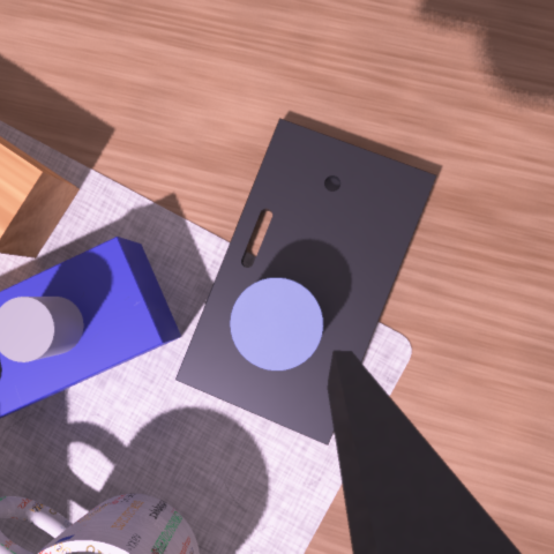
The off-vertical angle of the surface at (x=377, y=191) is 90 degrees.
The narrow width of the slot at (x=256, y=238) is 6 millimeters.
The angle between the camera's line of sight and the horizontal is 86 degrees.
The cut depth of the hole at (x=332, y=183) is 7 millimeters.
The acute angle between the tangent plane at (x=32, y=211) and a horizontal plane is 90 degrees.
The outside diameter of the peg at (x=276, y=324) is 42 millimeters.
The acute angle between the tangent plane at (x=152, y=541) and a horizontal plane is 88 degrees.
